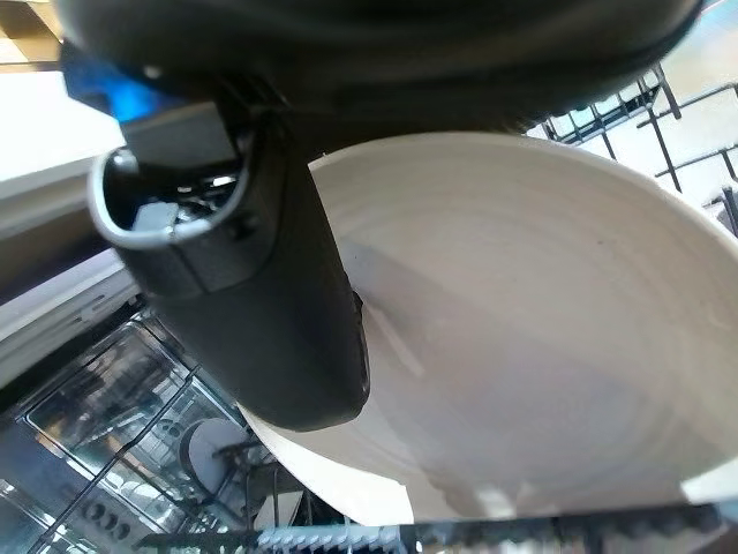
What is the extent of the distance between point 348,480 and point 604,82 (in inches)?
6.37

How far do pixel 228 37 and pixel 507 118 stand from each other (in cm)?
5.0

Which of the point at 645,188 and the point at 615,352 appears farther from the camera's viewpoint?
the point at 615,352

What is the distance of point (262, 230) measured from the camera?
0.168 feet

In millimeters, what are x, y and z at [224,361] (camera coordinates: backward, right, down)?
(-66, -27, 14)

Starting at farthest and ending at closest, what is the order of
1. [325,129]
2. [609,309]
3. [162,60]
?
[609,309] > [325,129] > [162,60]

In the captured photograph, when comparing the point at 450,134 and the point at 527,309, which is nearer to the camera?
the point at 450,134

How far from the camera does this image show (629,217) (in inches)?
3.33

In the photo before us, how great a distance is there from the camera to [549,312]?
0.12m

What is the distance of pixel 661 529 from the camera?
99 millimetres

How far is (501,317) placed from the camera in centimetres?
12.2

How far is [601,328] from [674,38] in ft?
0.27

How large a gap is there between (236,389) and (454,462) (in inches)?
4.42

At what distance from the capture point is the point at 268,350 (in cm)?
6.5

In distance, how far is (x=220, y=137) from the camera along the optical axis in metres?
0.05

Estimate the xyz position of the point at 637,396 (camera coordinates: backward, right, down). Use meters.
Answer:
(-0.112, 0.087, 0.035)

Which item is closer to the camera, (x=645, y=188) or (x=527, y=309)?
(x=645, y=188)

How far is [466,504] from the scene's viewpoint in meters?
0.14

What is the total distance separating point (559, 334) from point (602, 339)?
0.040 feet

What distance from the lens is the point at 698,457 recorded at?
10.0 cm

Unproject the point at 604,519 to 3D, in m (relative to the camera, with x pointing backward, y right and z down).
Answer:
(-0.109, 0.074, 0.073)

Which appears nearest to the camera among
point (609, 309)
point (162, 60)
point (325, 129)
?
point (162, 60)

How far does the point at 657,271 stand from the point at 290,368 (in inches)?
3.78
